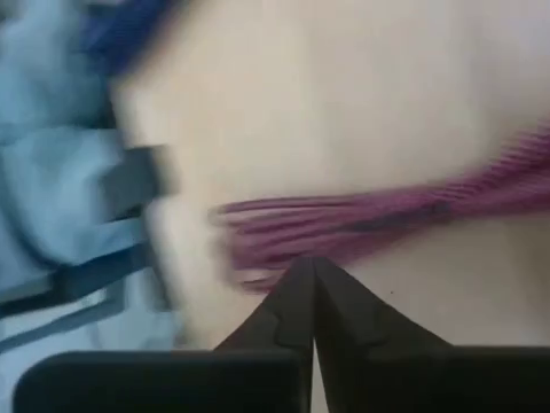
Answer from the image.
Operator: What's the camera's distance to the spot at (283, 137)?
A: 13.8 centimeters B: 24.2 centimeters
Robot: A
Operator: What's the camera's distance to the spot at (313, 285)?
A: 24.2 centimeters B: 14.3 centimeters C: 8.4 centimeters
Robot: C
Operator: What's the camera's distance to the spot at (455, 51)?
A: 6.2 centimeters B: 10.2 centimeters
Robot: B
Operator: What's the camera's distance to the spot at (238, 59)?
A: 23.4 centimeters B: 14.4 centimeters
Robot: B
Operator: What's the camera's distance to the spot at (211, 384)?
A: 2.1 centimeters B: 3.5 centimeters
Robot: B
